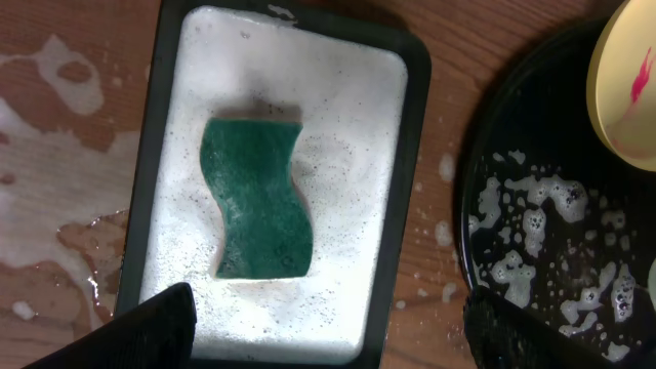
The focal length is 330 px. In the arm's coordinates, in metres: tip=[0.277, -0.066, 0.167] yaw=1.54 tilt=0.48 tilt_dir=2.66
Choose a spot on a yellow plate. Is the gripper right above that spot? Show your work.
Yellow plate: pixel (620, 83)
Going straight down, the gripper lands at: (284, 225)
Gap right in the image ~ 0.301 m
Gap up in the image ~ 0.122 m
Image right, in the arm's axes = (cos(yaw), sin(yaw)) = (cos(1.54), sin(1.54)) = (0.031, 1.000)
Image up, in the arm's axes = (-sin(yaw), cos(yaw)) = (-1.000, 0.031)
Move = gap right * image right + gap up * image up = 0.301 * (0.031, 1.000) + 0.122 * (-1.000, 0.031) = (-0.113, 0.305) m
New position = tip + move = (0.277, -0.066) + (-0.113, 0.305) = (0.164, 0.239) m
Length of the move = sqrt((-0.113)**2 + 0.305**2) = 0.325 m
Lined up (within 0.02 m)? 0.325 >= 0.02, so no
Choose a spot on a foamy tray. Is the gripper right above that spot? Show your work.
Foamy tray: pixel (274, 60)
Going straight down, the gripper lands at: (284, 225)
Gap right in the image ~ -0.008 m
Gap up in the image ~ 0.121 m
Image right, in the arm's axes = (cos(yaw), sin(yaw)) = (cos(1.54), sin(1.54)) = (0.031, 1.000)
Image up, in the arm's axes = (-sin(yaw), cos(yaw)) = (-1.000, 0.031)
Move = gap right * image right + gap up * image up = -0.008 * (0.031, 1.000) + 0.121 * (-1.000, 0.031) = (-0.121, -0.004) m
New position = tip + move = (0.277, -0.066) + (-0.121, -0.004) = (0.156, -0.070) m
Length of the move = sqrt((-0.121)**2 + (-0.004)**2) = 0.121 m
Lined up (within 0.02 m)? 0.121 >= 0.02, so no
